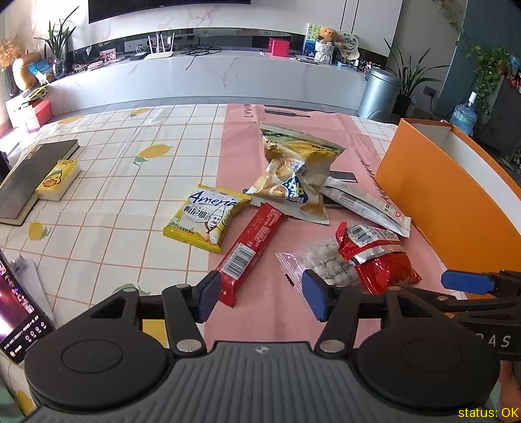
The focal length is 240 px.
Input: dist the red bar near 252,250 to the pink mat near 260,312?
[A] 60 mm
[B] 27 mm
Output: [A] 60 mm
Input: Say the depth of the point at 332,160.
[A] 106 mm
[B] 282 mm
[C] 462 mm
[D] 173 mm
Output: [B] 282 mm
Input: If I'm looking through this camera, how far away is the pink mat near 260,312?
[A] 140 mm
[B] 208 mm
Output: [B] 208 mm
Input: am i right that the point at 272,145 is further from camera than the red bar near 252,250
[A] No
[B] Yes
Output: [B] Yes
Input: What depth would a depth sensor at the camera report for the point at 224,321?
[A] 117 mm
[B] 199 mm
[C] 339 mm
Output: [B] 199 mm
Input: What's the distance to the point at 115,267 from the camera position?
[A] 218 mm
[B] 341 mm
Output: [A] 218 mm
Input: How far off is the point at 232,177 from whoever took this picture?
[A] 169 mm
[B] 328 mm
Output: [B] 328 mm
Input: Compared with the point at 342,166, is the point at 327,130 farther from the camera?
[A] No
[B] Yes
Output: [B] Yes
